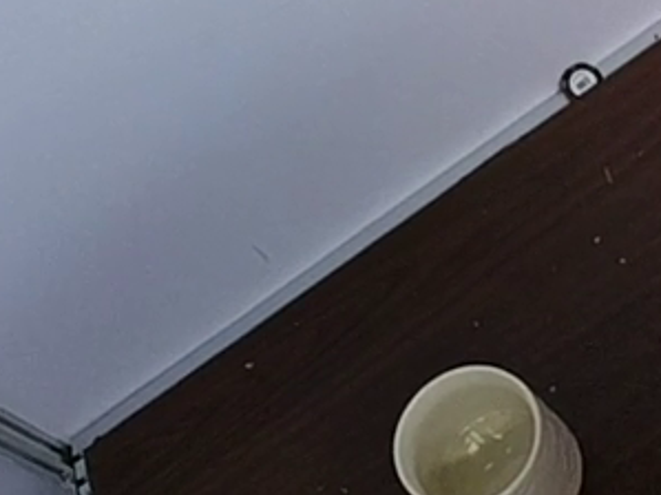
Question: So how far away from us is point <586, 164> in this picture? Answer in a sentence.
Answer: Point <586, 164> is at a depth of 57.9 centimetres.

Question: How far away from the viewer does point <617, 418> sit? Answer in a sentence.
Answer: The camera's distance to point <617, 418> comes out to 45.1 centimetres.

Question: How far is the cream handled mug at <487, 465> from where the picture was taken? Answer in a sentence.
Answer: Measured from the camera, the cream handled mug at <487, 465> is 47.2 centimetres away.

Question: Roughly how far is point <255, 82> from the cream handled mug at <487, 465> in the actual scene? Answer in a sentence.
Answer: The distance separating point <255, 82> and the cream handled mug at <487, 465> is roughly 32.5 centimetres.

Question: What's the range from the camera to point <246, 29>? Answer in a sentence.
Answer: Point <246, 29> appears at a camera distance of 52.7 centimetres.

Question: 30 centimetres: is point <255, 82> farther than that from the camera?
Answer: Yes.

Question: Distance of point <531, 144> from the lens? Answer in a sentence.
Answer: The estimated depth of point <531, 144> from the camera is 62.2 centimetres.

